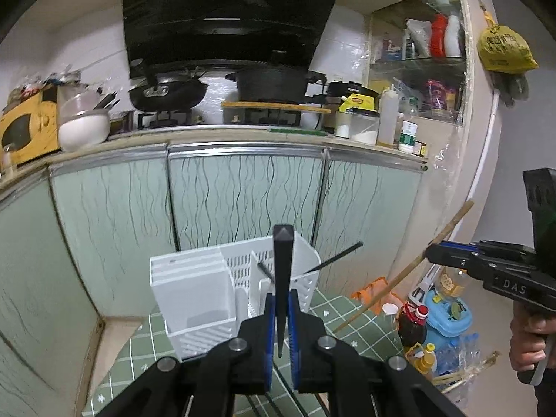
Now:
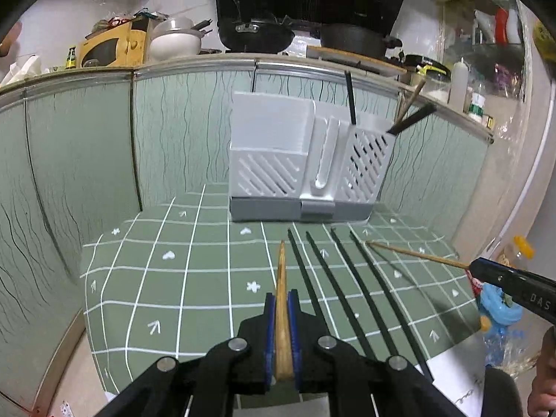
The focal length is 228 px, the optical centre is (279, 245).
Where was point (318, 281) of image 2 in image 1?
[268, 416]
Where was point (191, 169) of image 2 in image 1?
[127, 262]
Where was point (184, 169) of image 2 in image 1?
[121, 263]
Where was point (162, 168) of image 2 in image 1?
[100, 264]
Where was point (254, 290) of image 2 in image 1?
out of view
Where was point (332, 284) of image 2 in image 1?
[280, 415]
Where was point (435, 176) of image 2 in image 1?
[367, 221]
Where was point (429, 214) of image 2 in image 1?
[365, 255]
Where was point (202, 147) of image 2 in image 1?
[132, 242]
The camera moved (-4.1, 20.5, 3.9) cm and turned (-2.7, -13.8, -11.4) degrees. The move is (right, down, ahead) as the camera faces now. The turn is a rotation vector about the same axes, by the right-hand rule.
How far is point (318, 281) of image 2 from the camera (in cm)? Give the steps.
Same point in image 1: (268, 416)
Lens distortion: too large to triangulate
Depth ≈ 25.3 cm
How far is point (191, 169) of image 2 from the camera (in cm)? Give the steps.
Same point in image 1: (127, 262)
Lens distortion: too large to triangulate
Depth ≈ 72.3 cm
